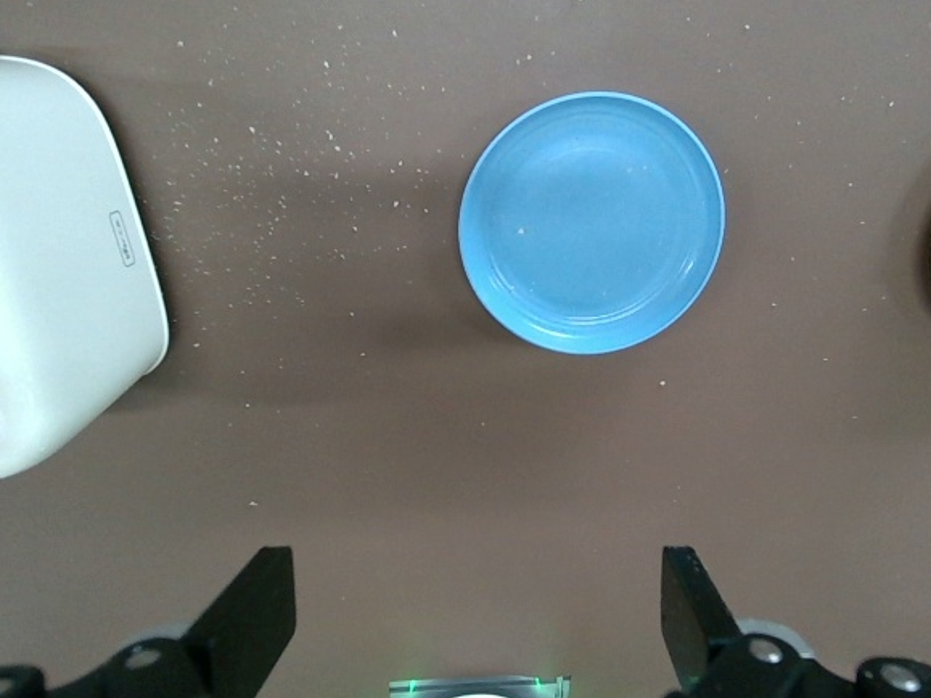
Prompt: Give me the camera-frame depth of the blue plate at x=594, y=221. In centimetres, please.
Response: 47.9 centimetres

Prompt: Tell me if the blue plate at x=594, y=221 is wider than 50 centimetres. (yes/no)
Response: no

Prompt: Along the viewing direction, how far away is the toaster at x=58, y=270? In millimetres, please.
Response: 354 millimetres

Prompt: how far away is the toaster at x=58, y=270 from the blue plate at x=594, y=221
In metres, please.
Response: 0.348 metres

